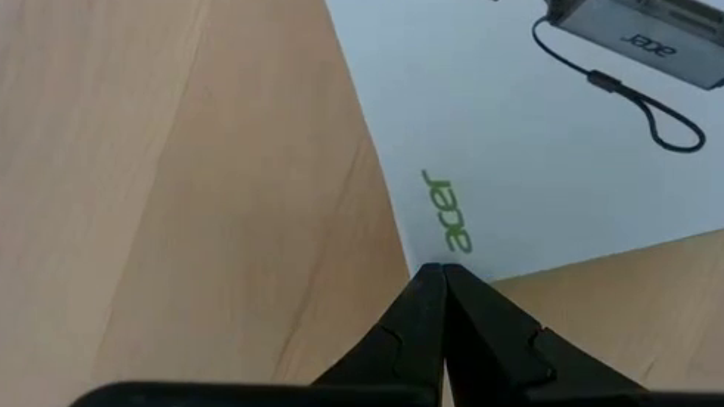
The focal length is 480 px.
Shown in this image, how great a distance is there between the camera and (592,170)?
99mm

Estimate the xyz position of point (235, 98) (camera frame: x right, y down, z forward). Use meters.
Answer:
(-0.030, -0.025, 0.115)

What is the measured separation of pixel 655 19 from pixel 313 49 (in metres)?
0.07

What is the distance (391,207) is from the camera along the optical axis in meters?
0.11

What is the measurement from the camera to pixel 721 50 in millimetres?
91

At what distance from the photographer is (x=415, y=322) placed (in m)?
0.07

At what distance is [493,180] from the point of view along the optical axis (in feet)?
0.33

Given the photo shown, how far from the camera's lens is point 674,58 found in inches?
3.63

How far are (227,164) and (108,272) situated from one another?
42mm

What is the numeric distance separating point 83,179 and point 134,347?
0.145 ft

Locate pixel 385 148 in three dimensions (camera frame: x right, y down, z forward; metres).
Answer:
(0.005, -0.012, 0.107)

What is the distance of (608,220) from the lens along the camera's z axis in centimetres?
10.1

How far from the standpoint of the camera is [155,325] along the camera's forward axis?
4.81 inches

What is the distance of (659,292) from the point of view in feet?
0.35

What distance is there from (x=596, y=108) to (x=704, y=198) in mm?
31

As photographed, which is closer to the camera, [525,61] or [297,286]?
[525,61]

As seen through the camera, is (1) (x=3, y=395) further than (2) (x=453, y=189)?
Yes

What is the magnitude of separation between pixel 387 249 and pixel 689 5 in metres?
0.08

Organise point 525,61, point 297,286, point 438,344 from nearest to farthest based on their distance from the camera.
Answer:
point 438,344 < point 525,61 < point 297,286

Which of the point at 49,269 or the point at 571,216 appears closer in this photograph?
the point at 571,216

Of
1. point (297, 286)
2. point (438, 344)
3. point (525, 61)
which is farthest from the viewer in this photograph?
point (297, 286)

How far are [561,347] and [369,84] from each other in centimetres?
6.8

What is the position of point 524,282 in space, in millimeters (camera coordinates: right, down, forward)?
(37, 18, 107)
